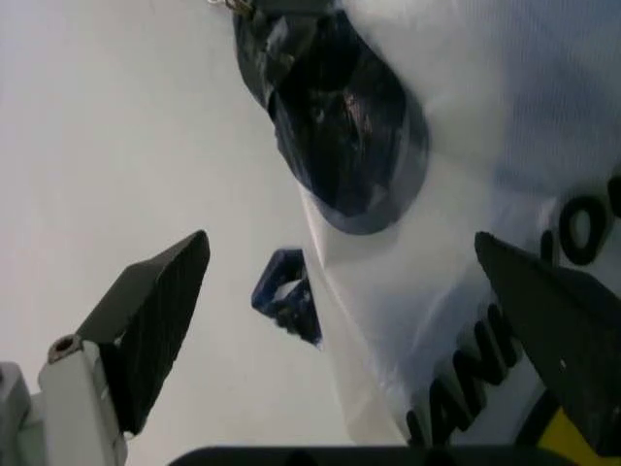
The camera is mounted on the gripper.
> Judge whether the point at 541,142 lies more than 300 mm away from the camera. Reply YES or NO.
NO.
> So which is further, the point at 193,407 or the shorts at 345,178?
Not in frame.
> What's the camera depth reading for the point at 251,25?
Approximately 150 mm.
